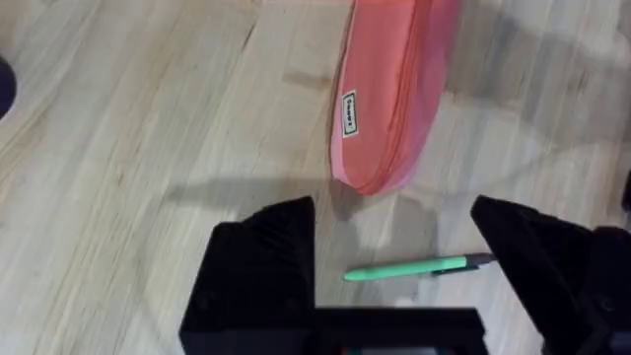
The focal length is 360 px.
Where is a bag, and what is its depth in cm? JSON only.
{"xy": [401, 31], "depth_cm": 27.0}
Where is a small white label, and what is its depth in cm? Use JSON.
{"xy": [349, 113], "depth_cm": 30.1}
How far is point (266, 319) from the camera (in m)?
0.096
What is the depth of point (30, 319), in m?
0.298
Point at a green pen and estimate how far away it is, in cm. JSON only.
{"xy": [465, 262], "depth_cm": 33.3}
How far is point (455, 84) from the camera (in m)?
0.362
